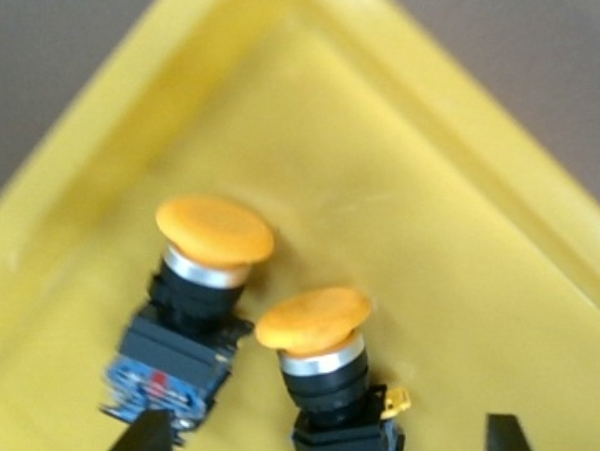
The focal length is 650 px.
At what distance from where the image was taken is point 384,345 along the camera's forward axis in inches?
9.51

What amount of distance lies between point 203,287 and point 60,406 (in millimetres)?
103

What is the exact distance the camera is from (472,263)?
22.6cm

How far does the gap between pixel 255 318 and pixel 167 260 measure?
0.046 metres

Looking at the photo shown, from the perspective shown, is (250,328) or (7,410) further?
(7,410)

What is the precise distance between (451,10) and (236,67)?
0.077 metres

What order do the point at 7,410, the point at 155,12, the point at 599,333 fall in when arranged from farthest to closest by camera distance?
the point at 7,410 → the point at 599,333 → the point at 155,12

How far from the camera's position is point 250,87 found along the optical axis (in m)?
0.230

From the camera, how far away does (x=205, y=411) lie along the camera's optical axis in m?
0.238

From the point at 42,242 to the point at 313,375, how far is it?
10.6 centimetres

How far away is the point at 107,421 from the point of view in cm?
27.5

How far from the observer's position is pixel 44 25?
243 mm

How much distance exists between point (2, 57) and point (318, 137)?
122 mm

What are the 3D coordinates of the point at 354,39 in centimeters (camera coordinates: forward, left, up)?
(19.8, -1.7, 5.8)

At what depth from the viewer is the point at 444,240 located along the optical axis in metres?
0.227

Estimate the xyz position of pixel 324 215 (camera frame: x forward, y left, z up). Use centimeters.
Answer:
(23.5, -0.9, 0.4)

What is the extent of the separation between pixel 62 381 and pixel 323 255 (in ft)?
0.401

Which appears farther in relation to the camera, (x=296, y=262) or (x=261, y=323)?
(x=296, y=262)

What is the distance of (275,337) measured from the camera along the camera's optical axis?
0.217 meters

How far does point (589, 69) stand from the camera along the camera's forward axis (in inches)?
7.97

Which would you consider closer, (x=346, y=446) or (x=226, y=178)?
(x=346, y=446)

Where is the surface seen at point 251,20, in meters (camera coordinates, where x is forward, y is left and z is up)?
(0.212, 0.016, 0.067)

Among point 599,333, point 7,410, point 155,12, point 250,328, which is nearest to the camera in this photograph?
point 155,12
